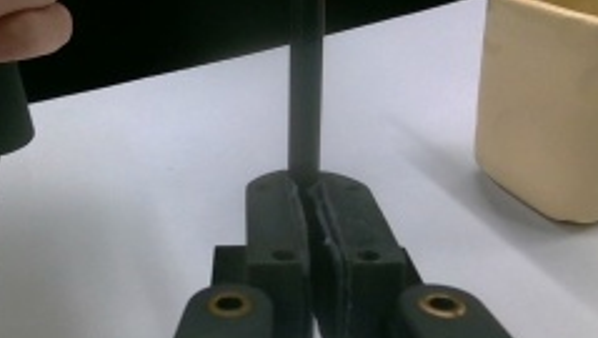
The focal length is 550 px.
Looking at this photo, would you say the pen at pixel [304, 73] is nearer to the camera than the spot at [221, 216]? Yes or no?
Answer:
yes
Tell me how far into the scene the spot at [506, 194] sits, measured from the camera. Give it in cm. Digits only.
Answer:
31.6
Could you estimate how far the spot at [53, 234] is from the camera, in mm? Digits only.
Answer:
326
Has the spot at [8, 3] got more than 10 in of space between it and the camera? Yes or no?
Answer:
no
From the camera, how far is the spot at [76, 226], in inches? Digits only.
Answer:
13.0
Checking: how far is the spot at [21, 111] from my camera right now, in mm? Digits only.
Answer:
181
